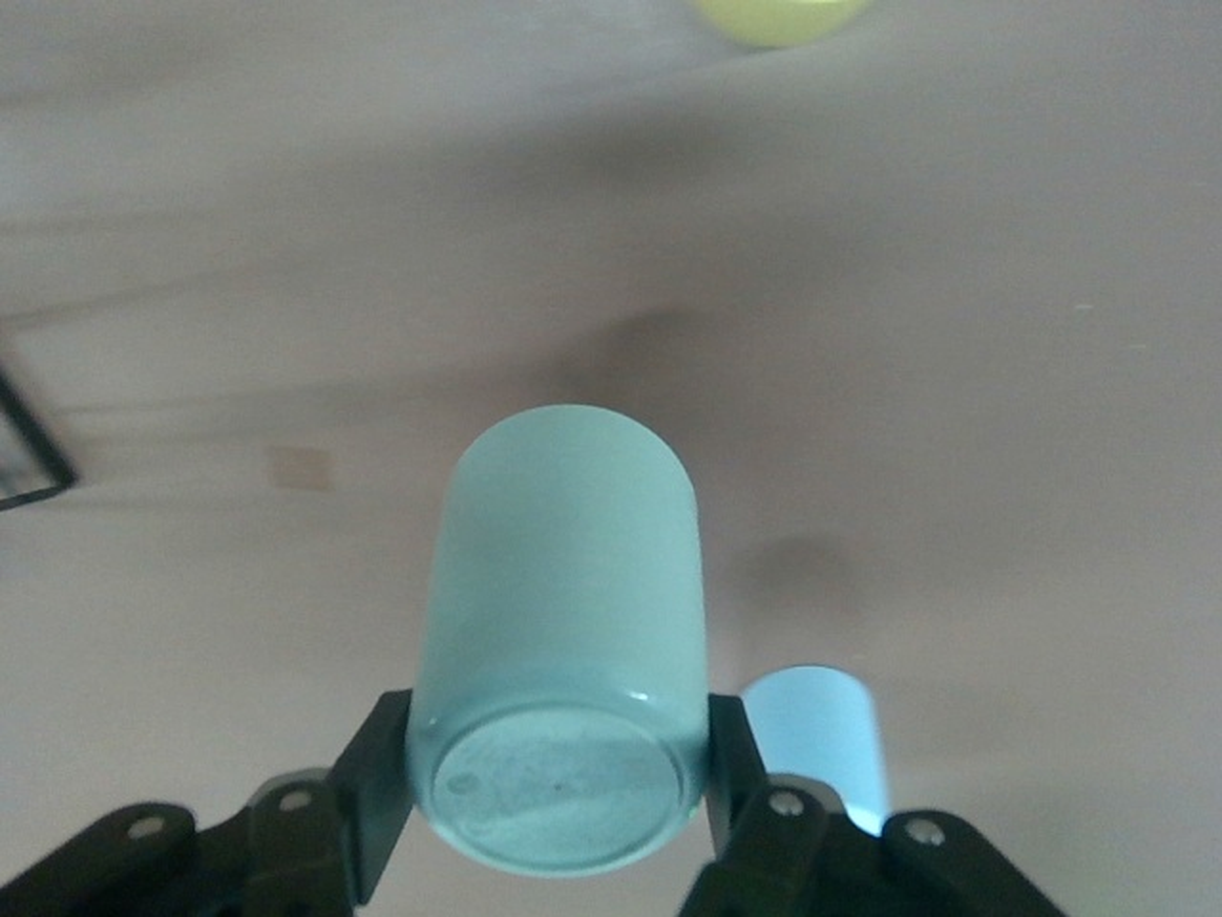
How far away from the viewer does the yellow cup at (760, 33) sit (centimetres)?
Looks like 26.0 cm.

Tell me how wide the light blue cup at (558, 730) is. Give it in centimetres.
About 5.6 cm across.

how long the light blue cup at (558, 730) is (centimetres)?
I make the light blue cup at (558, 730) about 10.7 cm.

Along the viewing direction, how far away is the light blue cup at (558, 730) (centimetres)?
It's roughly 12.7 cm from the lens.

